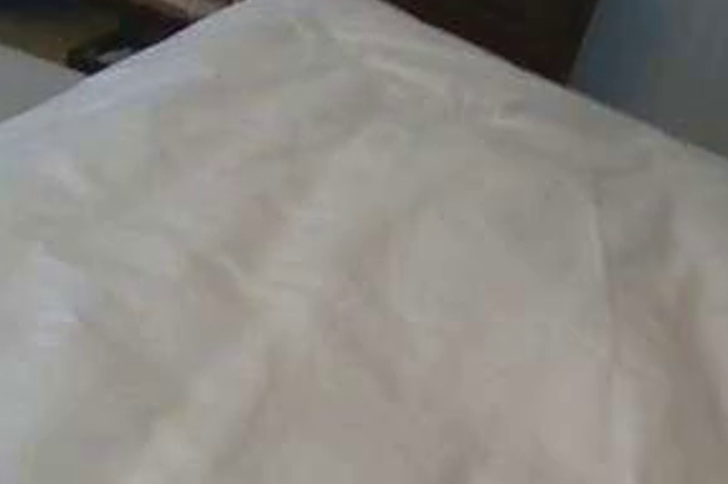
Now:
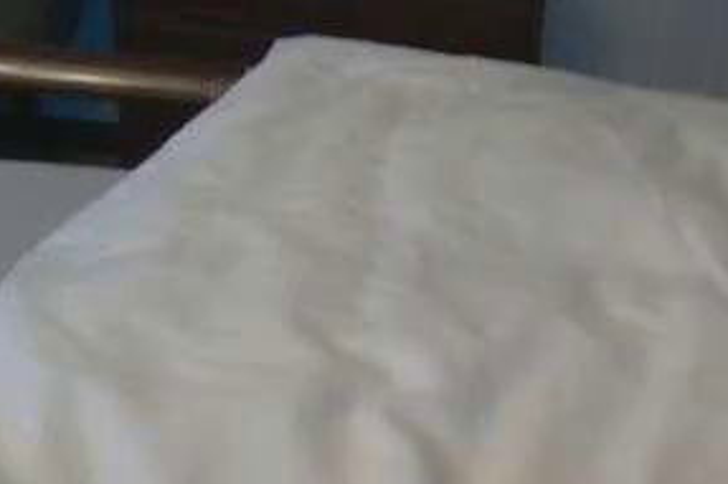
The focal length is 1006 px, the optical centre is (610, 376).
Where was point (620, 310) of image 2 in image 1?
out of view
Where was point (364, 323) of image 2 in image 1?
out of view
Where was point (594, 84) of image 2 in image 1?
[609, 119]
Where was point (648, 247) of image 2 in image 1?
[563, 419]
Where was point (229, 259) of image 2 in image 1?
out of view
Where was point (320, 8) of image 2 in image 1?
out of view
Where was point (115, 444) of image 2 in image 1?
out of view
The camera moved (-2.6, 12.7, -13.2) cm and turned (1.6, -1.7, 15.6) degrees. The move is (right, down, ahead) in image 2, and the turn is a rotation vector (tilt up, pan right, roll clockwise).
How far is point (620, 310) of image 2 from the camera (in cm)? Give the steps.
Same point in image 1: out of view, so can't triangulate
Depth ~ 55.6 cm
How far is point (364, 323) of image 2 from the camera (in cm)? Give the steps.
Same point in image 1: out of view, so can't triangulate
Depth ~ 47.9 cm
